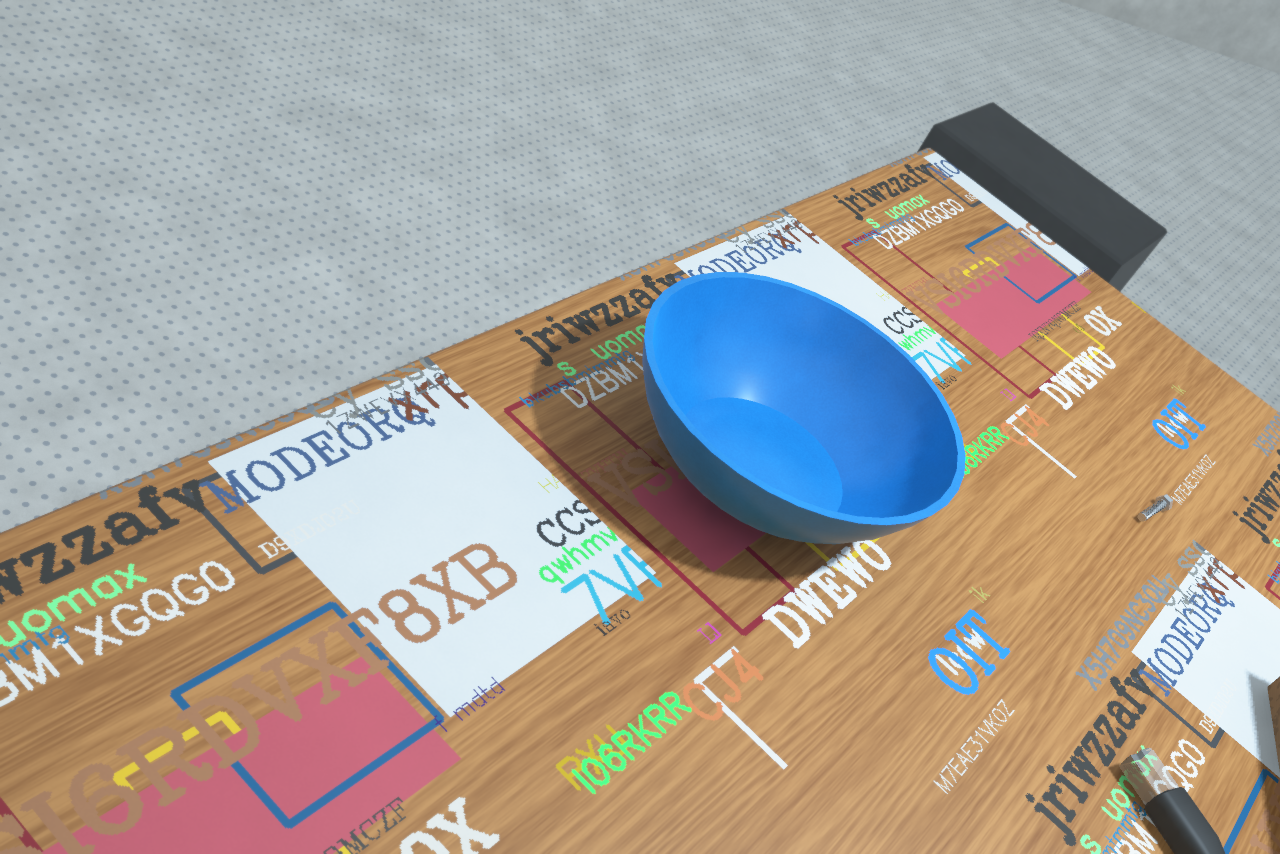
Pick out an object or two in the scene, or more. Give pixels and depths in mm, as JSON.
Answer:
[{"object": "plug", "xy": [1170, 806], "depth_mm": 430}, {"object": "bowl", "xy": [796, 411], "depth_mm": 510}]

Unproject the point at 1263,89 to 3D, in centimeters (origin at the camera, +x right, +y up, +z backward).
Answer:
(152.3, 82.5, -330.0)

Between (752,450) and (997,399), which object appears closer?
(752,450)

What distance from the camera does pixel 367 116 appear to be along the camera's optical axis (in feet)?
5.555

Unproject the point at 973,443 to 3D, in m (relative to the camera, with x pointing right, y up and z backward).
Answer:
(0.137, -0.007, -0.553)

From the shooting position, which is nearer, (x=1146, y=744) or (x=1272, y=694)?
(x=1146, y=744)

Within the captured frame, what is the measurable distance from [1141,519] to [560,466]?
0.849ft

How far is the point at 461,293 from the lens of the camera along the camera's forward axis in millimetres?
1513

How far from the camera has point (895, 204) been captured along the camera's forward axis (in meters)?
0.680

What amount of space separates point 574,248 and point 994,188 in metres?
0.527

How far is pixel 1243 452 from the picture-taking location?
0.637m

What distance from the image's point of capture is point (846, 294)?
0.599 m

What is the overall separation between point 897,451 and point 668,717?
0.153 metres

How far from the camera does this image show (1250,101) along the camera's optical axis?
3.187 meters

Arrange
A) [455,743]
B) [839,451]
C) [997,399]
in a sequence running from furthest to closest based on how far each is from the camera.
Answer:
1. [997,399]
2. [839,451]
3. [455,743]

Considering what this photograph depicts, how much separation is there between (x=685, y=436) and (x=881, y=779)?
120 mm

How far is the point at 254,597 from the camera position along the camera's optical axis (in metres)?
0.365

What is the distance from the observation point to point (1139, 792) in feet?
1.441
